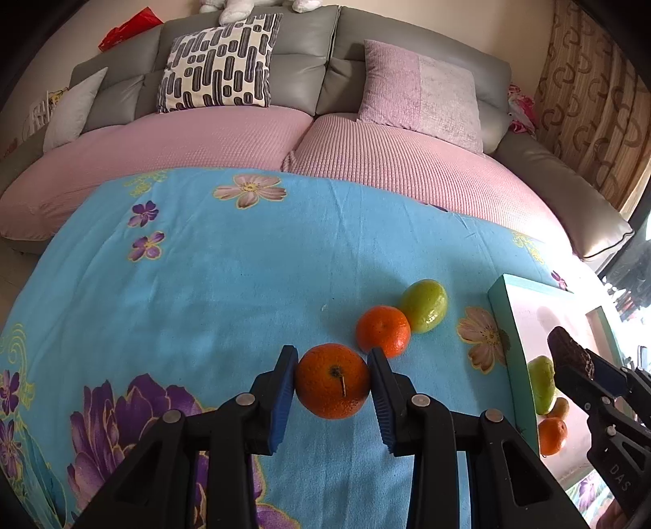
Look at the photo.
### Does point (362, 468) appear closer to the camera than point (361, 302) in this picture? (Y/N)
Y

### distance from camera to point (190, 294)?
18.0 cm

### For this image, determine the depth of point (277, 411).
7.3 cm

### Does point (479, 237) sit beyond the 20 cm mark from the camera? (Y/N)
Y

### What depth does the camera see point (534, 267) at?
29.0 cm

